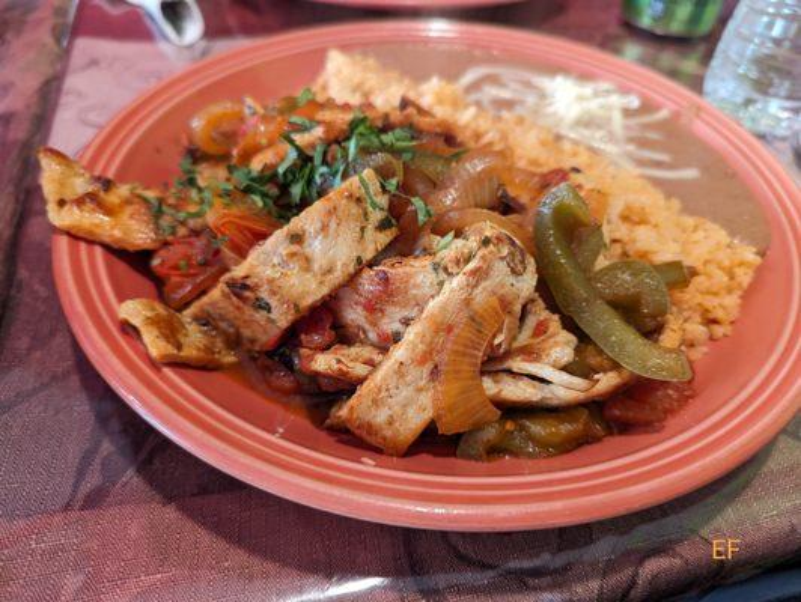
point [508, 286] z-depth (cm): 32.2
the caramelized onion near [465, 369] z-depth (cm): 31.0
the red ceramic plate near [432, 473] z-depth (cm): 29.9
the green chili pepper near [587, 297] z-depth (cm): 33.7
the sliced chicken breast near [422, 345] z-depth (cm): 31.1
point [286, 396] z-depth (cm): 34.4
